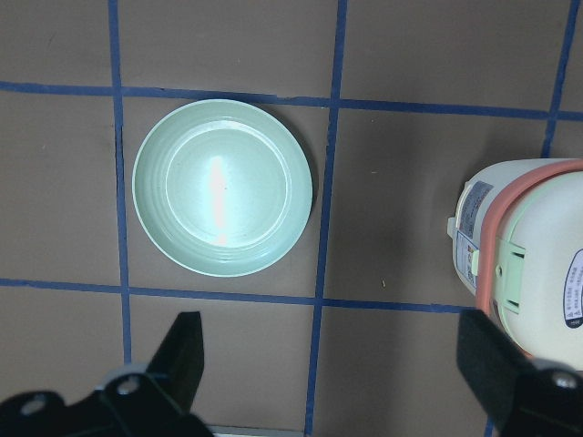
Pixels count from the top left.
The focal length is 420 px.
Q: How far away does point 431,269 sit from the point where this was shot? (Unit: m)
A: Around 0.504 m.
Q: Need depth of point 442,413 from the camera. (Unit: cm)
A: It's 53.5 cm away.
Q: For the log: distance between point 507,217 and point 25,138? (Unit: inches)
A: That's roughly 20.1 in.
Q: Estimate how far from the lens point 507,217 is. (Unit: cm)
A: Around 33.4 cm.
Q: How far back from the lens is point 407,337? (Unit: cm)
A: The camera is 51.9 cm from point 407,337.
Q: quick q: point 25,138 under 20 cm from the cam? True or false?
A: false
